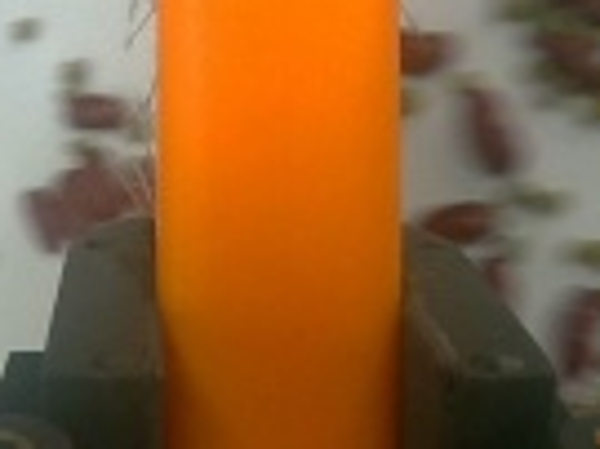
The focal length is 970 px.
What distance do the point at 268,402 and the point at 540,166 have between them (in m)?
0.105

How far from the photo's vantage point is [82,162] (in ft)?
0.678

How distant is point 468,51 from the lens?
18.5 cm

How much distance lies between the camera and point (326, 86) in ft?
0.282

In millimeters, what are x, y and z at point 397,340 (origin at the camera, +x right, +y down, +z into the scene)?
(9, 11, 90)

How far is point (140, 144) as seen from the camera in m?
0.203

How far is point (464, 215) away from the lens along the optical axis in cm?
17.8

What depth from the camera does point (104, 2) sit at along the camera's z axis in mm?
213

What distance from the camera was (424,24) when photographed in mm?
189

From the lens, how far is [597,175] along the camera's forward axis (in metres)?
0.173

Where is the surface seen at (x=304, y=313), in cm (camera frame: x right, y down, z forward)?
(0.0, 0.8, 8.5)

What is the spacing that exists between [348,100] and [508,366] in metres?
0.027

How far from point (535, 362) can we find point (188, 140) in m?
0.034

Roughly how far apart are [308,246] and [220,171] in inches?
0.40

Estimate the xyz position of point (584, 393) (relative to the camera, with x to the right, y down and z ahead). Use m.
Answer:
(0.047, 0.029, 0.166)

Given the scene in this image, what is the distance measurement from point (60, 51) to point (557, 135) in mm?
107

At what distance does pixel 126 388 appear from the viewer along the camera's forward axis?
2.95 inches
